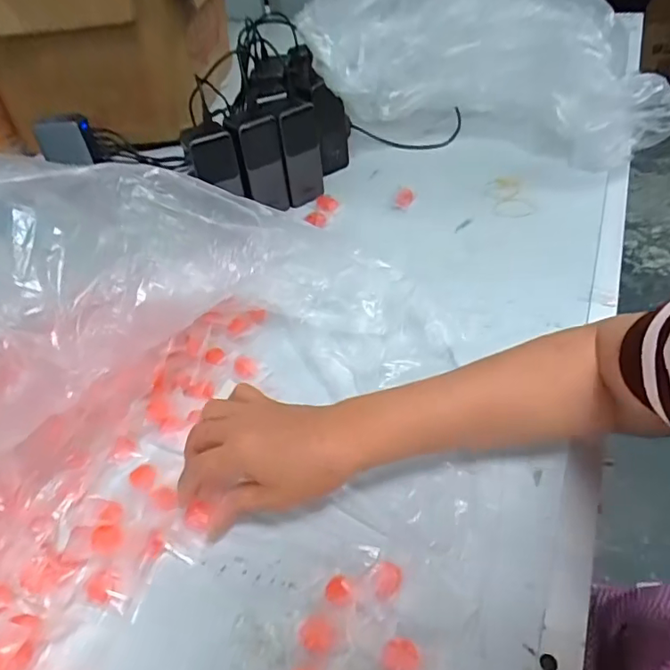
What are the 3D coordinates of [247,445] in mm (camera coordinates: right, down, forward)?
(-58, 73, 359)

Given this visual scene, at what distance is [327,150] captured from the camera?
0.820 meters

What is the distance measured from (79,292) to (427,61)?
0.722 meters

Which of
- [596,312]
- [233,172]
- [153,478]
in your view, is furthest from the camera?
[233,172]

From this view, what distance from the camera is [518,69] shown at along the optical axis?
0.804 m

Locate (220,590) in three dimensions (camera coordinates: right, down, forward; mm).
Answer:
(-79, 176, 372)

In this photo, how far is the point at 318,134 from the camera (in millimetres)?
770

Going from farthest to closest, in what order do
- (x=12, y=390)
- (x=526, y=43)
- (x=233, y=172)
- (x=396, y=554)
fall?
(x=526, y=43) > (x=233, y=172) > (x=396, y=554) > (x=12, y=390)

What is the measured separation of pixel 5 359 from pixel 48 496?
11.7 cm

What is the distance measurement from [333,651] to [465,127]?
3.035 feet

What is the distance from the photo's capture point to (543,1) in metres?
0.702

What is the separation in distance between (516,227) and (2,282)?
1.863 ft

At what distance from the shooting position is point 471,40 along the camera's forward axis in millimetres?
810

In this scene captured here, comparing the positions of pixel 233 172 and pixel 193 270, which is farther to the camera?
pixel 233 172

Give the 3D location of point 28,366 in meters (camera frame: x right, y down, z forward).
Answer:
(-0.195, 0.020, 0.344)

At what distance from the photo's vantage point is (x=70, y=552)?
38.3 cm

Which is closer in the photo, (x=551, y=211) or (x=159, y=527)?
(x=159, y=527)

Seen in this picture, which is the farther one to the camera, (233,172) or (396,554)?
(233,172)

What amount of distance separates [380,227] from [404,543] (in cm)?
42.3

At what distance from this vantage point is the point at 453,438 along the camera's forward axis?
381 mm

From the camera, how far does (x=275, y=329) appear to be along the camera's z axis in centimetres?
57.2

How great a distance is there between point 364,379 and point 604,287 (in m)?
0.277

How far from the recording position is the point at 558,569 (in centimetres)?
35.8
